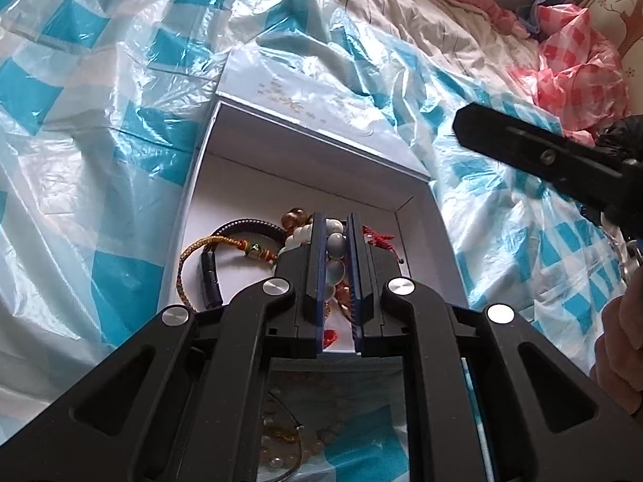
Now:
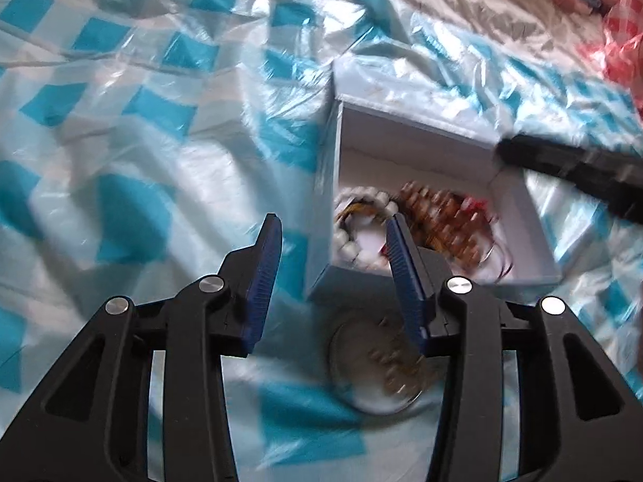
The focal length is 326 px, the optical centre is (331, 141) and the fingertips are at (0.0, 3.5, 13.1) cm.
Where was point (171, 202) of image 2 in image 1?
out of view
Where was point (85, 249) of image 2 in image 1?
out of view
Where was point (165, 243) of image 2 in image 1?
out of view
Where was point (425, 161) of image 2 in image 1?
[323, 180]
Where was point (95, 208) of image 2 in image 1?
out of view
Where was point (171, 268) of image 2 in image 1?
out of view
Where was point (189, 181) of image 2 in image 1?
[27, 184]
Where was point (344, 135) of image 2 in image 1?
[214, 140]
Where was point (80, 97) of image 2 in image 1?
out of view
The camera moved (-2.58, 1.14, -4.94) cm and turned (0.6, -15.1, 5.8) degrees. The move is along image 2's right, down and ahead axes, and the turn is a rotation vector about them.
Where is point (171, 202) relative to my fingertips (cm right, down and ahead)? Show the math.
Match in image 1: out of view, so can't triangulate
Depth by eye ≈ 16.8 cm
Right of the camera ≈ -9.1 cm
Down from the camera ≈ 3.5 cm
From the fingertips = (right, down, depth) − fingertips = (-9.1, 3.5, 16.8) − (0.0, 3.5, 13.1) = (-9.1, 0.0, 3.7) cm
Is that point where the fingertips would close? no
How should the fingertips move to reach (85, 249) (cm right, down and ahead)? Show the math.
Match in image 1: out of view, so can't triangulate
Depth by eye ≈ 14.0 cm
Right of the camera ≈ -14.1 cm
Down from the camera ≈ 6.2 cm
From the fingertips = (right, down, depth) − fingertips = (-14.1, 6.2, 14.0) − (0.0, 3.5, 13.1) = (-14.1, 2.7, 0.9) cm
Is that point where the fingertips would close? no
